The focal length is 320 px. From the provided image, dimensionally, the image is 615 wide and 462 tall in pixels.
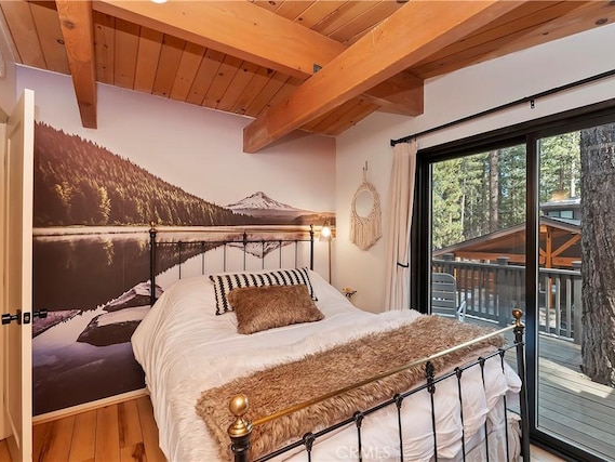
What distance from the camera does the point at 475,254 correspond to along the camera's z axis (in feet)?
8.15

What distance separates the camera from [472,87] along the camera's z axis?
2324 millimetres

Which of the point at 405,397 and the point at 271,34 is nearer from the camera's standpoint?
the point at 405,397

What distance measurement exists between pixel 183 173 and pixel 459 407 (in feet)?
8.47

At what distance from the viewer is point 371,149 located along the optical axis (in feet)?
10.5

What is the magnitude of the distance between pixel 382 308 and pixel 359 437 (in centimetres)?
204

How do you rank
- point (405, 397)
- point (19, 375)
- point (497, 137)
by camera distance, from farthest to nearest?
point (497, 137) > point (19, 375) > point (405, 397)

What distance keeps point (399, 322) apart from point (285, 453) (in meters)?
1.23

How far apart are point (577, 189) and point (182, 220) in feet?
9.53

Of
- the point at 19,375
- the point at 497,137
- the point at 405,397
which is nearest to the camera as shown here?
the point at 405,397

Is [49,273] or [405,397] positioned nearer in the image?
[405,397]

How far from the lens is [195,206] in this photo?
2837 mm

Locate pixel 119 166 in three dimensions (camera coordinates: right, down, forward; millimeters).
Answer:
(-1463, -507, 2548)

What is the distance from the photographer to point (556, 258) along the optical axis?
198 centimetres

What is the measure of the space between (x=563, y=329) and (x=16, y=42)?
3878 mm

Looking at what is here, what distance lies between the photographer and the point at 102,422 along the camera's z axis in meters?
2.30

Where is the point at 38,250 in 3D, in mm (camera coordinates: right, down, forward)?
(-1862, 135, 2291)

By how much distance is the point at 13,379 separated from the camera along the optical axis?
184cm

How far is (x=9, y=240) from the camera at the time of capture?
1.95m

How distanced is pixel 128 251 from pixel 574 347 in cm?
325

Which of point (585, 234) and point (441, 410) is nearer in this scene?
point (441, 410)

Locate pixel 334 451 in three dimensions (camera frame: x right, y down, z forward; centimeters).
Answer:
(9, 75, 107)

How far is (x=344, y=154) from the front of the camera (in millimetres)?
3575
